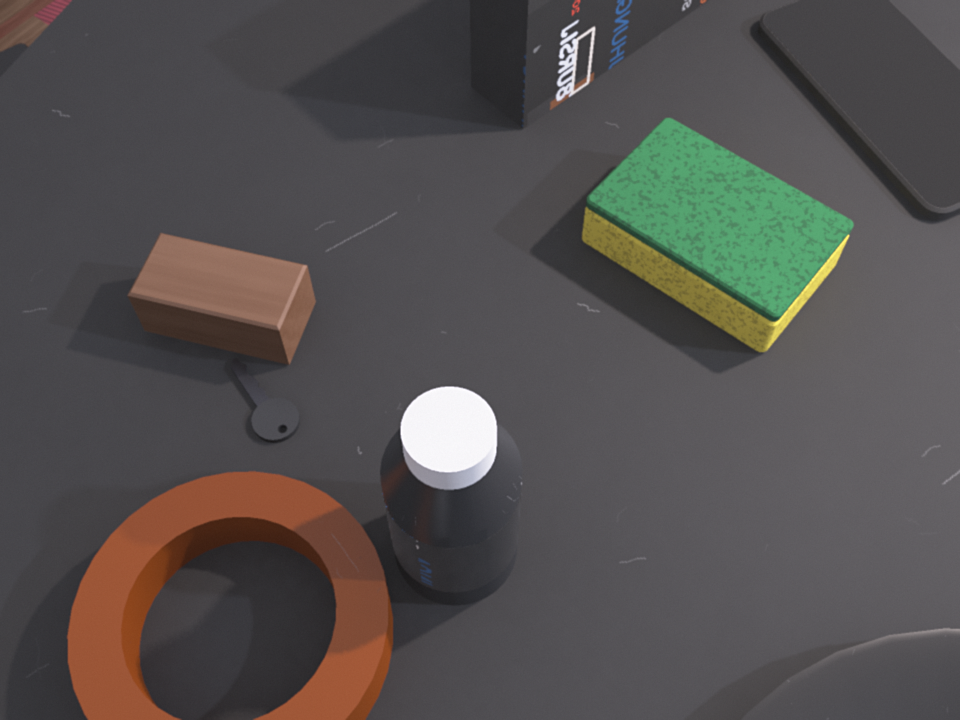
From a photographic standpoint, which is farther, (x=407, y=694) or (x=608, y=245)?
(x=608, y=245)

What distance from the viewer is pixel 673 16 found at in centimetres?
57.4

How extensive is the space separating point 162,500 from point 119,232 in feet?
0.506

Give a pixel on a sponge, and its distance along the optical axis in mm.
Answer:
[715,232], 472 mm

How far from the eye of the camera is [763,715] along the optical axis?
383 mm

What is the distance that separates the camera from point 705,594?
422 mm

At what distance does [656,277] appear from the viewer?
0.487 meters

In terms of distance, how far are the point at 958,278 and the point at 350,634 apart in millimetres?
311

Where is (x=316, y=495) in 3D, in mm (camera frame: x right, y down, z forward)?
(-62, 51, 417)

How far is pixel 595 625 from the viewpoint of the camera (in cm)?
41.6

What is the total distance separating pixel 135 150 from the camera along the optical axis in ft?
1.764

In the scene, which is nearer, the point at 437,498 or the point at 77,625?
the point at 437,498

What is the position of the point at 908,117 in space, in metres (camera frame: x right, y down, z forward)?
(0.207, -0.117, 0.535)

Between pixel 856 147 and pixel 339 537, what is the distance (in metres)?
0.315

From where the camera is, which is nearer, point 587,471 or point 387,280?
point 587,471

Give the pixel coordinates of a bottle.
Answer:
[452, 497]

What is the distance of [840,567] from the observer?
0.427m

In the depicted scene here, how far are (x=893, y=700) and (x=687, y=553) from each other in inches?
3.49

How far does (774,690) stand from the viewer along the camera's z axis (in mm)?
387
